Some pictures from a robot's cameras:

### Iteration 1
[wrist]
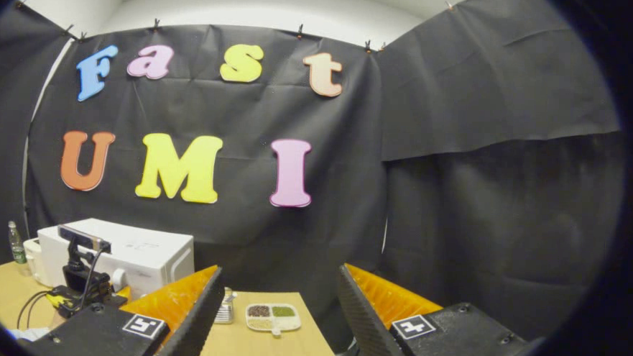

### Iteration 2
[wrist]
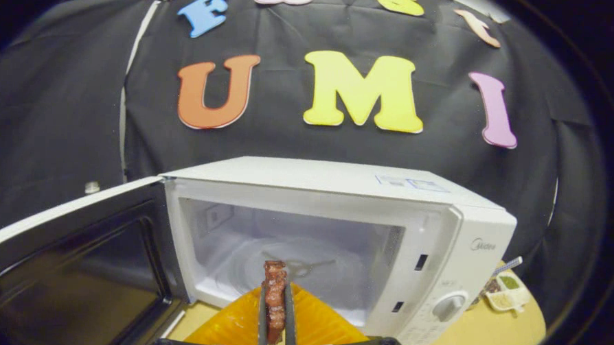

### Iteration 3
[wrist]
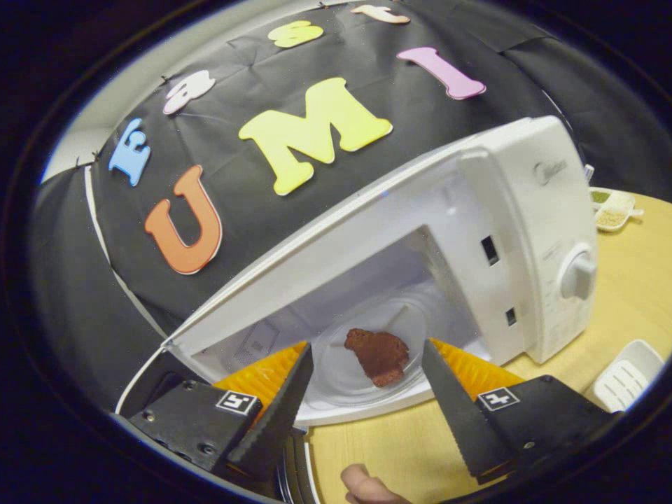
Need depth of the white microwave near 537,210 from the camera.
From the look of it, the white microwave near 537,210 is 9.5 centimetres from the camera.

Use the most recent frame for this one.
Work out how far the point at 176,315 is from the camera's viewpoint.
Measured from the camera, the point at 176,315 is 56.6 centimetres away.

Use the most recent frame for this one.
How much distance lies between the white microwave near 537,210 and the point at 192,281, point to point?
The distance separating the white microwave near 537,210 and the point at 192,281 is roughly 73.3 centimetres.

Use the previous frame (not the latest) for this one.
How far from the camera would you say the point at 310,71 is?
Measured from the camera, the point at 310,71 is 63.6 centimetres away.

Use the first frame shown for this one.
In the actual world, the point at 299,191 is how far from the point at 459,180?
A string stretched from the point at 299,191 to the point at 459,180 would measure 58.4 centimetres.

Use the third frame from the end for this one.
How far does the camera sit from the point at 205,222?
The distance from the camera to the point at 205,222 is 78.6 centimetres.

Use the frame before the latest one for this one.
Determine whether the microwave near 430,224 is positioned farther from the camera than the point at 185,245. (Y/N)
N

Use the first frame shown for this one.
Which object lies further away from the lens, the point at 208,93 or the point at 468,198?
Of the point at 208,93 and the point at 468,198, the one with the larger depth is the point at 208,93.

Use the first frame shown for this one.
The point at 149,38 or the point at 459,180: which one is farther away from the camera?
Between the point at 149,38 and the point at 459,180, the greater distance from the camera belongs to the point at 149,38.

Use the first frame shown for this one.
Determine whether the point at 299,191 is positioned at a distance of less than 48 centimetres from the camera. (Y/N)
N

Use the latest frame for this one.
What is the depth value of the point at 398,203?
The camera depth at the point at 398,203 is 12.9 centimetres.

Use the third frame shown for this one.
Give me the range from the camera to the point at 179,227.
The estimated depth of the point at 179,227 from the camera is 55.4 centimetres.

